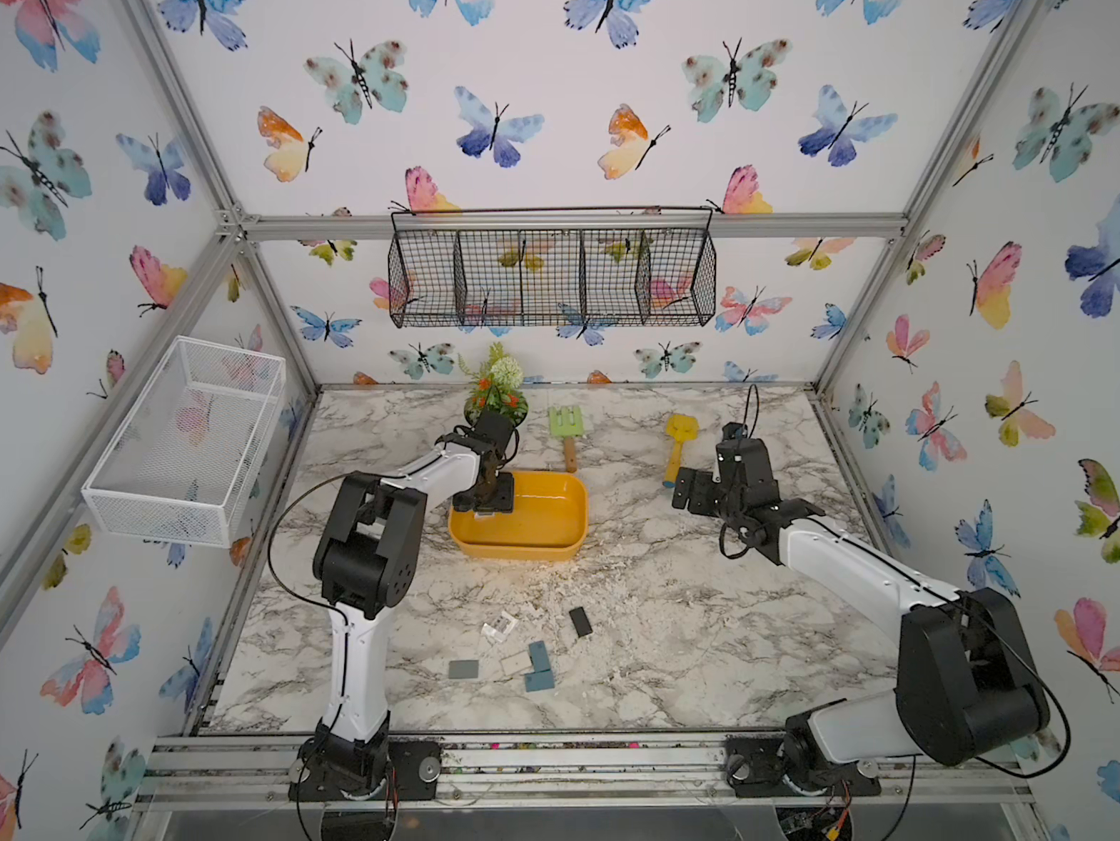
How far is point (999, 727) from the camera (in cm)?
43.3
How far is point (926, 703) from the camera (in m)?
0.45
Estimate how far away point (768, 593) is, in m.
0.93
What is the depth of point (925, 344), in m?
0.95
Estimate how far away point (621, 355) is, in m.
1.23
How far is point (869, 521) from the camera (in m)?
1.04
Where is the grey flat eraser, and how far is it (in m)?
(457, 669), 0.848 m
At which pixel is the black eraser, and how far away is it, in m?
(577, 614), 0.897 m
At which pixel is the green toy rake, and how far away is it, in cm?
(566, 422), 117.1 cm
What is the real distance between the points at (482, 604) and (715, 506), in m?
0.42
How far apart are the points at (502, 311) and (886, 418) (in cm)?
79.7
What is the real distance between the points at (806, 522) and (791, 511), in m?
0.03
